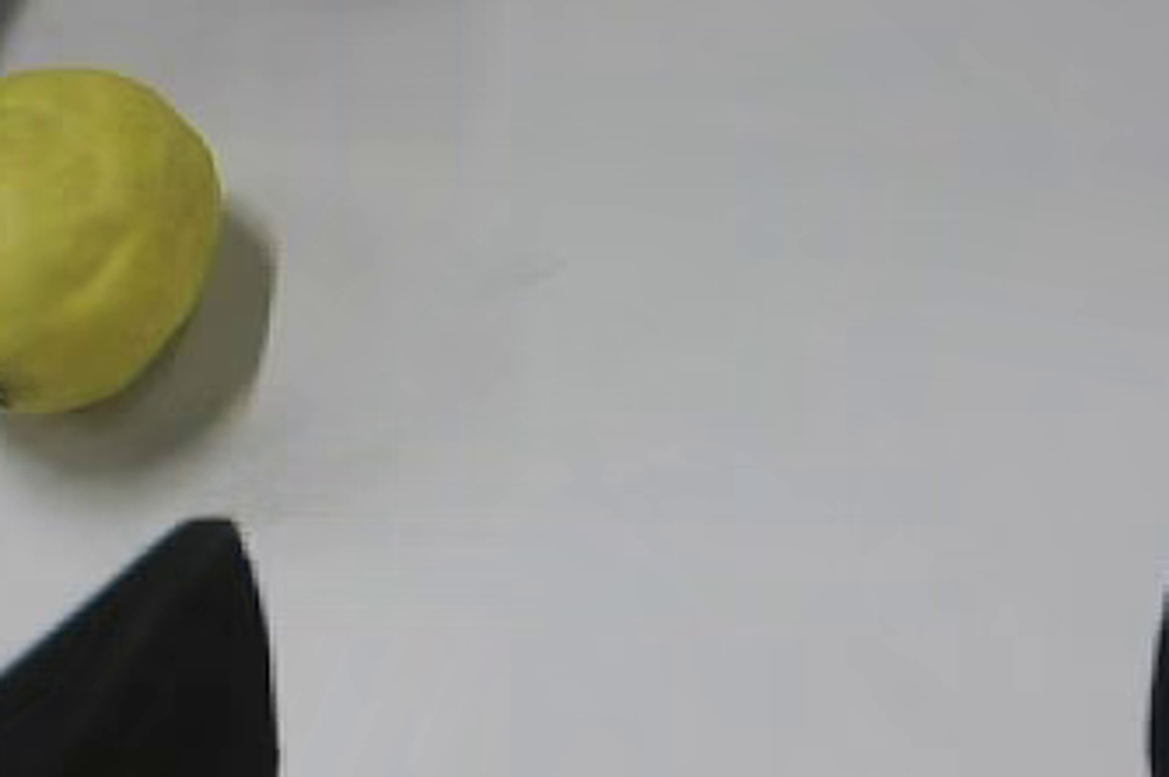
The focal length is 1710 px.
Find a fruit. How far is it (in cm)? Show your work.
Location: (61, 201)
Edges: (57, 71), (57, 411)
Size in the image = 411 - 71 = 340 px
True size ~ 7.1 cm
Distance from the camera = focal length * true size / size in the image = 1710 * 7.1 / 340 = 35.7 cm
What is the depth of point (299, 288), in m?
0.391
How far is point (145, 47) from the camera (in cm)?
43.4
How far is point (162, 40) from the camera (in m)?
0.435
